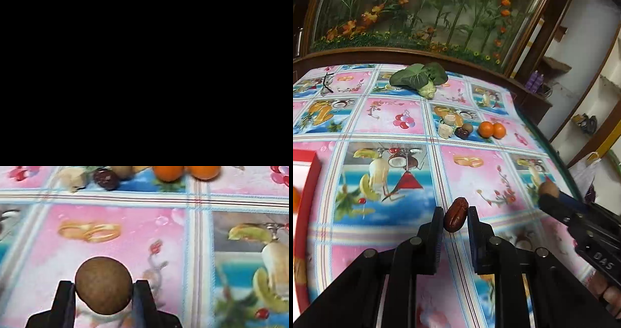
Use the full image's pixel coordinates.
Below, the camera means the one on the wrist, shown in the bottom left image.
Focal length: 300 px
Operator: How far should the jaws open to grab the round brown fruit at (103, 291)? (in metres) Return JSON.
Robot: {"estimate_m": 0.025}
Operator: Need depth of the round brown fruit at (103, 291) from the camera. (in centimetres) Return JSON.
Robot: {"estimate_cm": 11.0}
